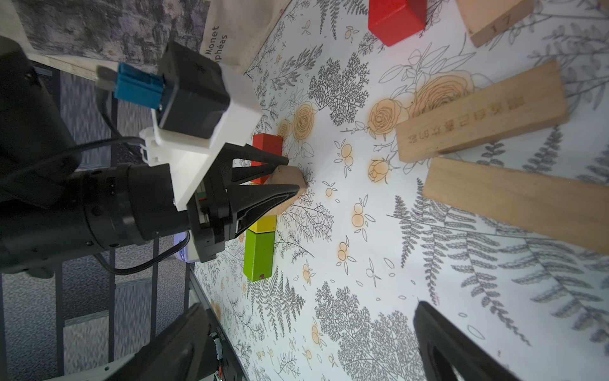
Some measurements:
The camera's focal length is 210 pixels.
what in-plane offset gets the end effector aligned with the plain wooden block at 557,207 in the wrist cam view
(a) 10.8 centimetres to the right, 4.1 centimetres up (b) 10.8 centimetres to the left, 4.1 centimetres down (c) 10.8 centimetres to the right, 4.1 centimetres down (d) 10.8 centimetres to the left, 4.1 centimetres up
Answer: a
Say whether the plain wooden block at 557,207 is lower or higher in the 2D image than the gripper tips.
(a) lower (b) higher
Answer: b
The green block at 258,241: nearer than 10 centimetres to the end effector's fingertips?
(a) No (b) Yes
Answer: a
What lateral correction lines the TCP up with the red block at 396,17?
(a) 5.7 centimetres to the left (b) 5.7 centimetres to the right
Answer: b
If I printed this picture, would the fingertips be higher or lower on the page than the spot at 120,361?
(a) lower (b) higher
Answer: b
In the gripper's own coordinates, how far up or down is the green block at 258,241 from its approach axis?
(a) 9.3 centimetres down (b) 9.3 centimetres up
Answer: a
